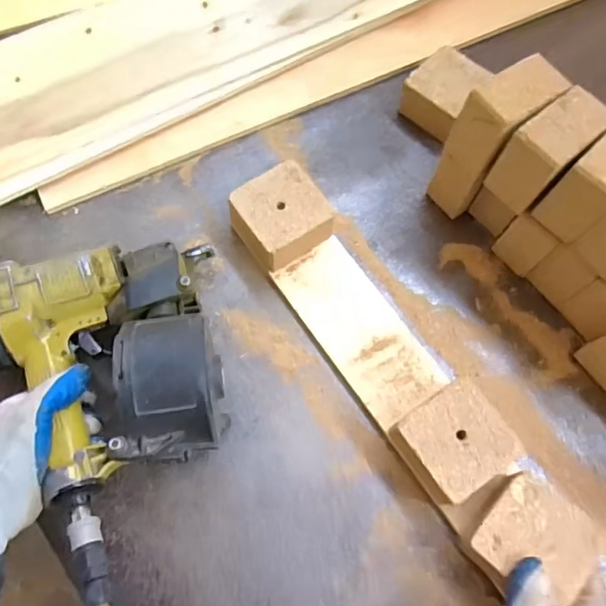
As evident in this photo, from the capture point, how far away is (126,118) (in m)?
0.663

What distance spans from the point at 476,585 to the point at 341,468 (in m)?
0.168

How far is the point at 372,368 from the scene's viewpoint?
1.881 feet

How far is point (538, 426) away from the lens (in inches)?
22.15

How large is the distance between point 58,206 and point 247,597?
486 mm

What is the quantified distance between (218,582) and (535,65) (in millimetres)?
576

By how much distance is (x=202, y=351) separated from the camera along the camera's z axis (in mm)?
467

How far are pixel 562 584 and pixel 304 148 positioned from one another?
21.37 inches

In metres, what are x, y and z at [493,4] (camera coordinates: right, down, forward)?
(0.279, -0.435, 0.773)

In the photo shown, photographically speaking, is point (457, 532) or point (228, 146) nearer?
point (457, 532)

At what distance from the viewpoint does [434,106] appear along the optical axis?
65.7 cm

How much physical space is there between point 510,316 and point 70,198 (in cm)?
54.1

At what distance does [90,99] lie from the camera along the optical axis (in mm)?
650

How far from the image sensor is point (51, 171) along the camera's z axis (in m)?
0.644

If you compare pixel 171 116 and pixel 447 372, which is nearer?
pixel 447 372

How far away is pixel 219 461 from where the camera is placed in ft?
1.764

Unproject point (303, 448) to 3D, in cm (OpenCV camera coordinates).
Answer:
(0.0, 15.1, 54.8)

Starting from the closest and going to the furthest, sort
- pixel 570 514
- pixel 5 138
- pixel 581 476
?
pixel 570 514 → pixel 581 476 → pixel 5 138

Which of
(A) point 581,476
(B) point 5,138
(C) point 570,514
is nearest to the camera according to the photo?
(C) point 570,514

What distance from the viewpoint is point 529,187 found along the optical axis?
1.685 ft

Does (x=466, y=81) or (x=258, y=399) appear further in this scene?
(x=466, y=81)

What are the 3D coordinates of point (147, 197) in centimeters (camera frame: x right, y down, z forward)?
(-19.2, -13.1, 65.5)

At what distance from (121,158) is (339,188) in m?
0.275
